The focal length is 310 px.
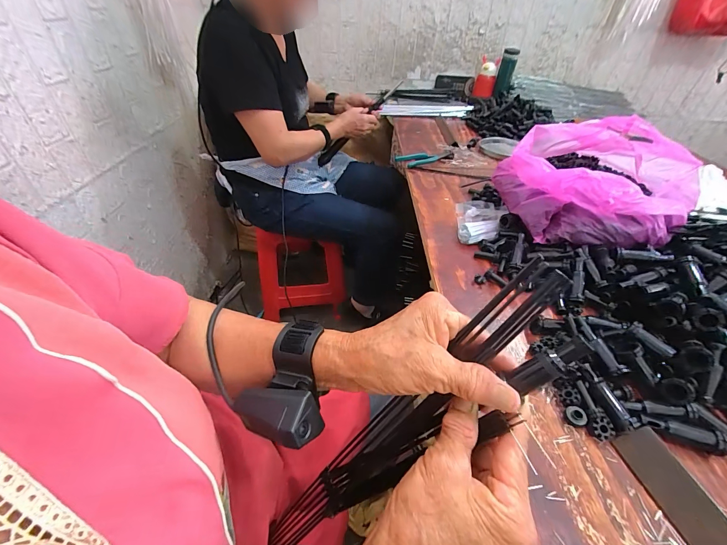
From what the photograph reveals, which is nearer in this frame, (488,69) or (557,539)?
(557,539)

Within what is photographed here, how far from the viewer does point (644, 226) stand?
43.6 centimetres

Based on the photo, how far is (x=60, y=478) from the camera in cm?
14.6

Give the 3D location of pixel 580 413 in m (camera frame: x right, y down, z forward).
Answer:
(0.218, 0.141, 0.311)

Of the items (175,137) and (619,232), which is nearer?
(619,232)

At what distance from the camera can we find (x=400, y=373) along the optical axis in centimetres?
21.0

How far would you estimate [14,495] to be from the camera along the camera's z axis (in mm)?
132

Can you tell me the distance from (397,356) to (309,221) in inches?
30.61

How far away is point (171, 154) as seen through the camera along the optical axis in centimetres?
106.9

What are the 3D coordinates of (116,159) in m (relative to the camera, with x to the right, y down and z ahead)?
(-0.660, -0.303, 0.832)

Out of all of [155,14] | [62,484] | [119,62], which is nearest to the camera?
[62,484]

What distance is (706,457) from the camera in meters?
0.296

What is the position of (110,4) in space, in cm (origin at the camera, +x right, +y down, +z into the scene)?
(-65.5, -69.4, 80.6)

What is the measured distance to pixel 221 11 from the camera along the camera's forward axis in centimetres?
69.2

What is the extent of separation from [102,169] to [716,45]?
2098 mm

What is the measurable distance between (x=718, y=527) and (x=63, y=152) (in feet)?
3.740

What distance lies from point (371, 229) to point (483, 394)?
0.759 metres

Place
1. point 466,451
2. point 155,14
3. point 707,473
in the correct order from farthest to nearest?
point 155,14 → point 707,473 → point 466,451

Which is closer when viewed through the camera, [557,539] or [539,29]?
[557,539]

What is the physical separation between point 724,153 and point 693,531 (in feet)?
6.427

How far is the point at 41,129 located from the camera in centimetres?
64.0

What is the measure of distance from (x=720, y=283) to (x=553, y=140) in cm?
30.4

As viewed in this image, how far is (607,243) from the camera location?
0.450 metres
